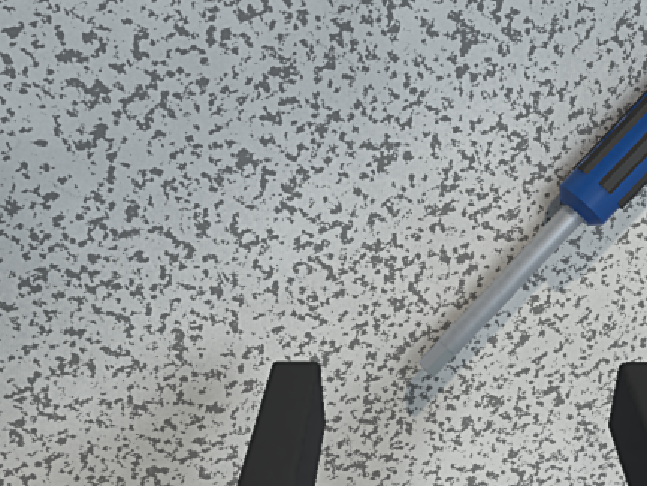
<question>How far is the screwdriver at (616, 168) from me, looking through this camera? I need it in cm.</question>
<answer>approximately 18.4 cm</answer>
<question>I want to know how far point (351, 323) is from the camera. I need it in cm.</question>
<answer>approximately 21.0 cm</answer>
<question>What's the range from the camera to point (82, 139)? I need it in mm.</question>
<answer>approximately 180 mm</answer>
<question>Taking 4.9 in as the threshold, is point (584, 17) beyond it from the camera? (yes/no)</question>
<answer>yes</answer>
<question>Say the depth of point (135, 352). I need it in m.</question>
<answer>approximately 0.203 m</answer>
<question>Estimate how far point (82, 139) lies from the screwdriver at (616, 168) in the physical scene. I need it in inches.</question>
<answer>approximately 5.7 in</answer>
